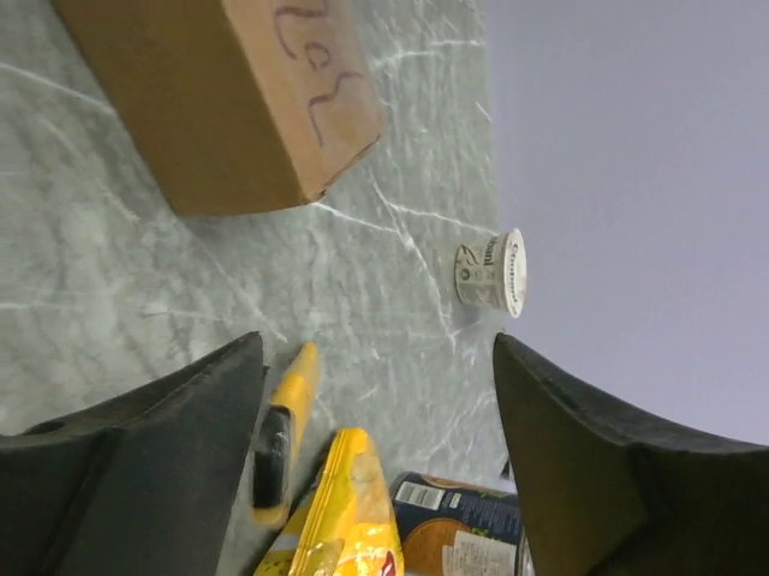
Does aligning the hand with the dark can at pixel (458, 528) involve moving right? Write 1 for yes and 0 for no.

1

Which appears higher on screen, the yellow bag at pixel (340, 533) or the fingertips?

The fingertips.

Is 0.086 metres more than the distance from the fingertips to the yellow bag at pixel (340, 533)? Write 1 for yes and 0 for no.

0

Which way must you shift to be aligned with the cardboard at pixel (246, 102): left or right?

Left.

